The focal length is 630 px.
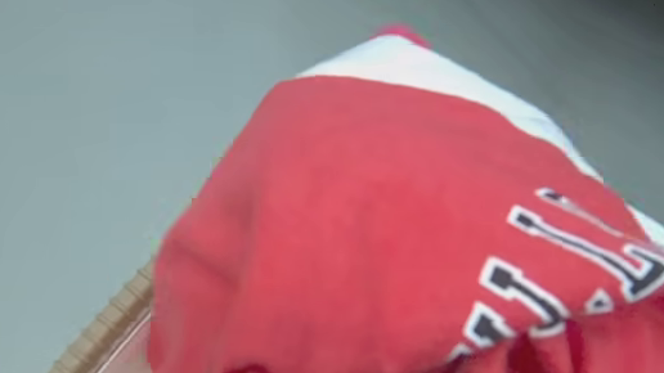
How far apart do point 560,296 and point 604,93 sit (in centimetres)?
37.2

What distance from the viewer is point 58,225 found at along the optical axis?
0.375m

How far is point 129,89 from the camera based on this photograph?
41.9 cm

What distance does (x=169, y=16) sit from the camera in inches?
17.58

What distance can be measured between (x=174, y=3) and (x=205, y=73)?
0.064 meters

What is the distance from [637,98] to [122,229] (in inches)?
13.09

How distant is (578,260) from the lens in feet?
0.287

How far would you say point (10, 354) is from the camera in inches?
13.35

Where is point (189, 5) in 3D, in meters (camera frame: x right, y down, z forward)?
(-0.098, -0.123, 0.451)

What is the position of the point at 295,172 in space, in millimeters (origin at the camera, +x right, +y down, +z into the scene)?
(-6, -2, 99)

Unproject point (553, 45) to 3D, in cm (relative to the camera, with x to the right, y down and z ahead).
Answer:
(14.5, -9.2, 43.7)

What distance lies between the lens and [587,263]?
88 millimetres

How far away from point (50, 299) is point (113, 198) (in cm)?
7.0

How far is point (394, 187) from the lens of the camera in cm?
9.6

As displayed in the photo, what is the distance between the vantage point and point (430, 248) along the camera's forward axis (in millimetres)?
89

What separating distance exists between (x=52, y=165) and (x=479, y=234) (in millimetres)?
362

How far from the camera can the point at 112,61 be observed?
42.9 centimetres
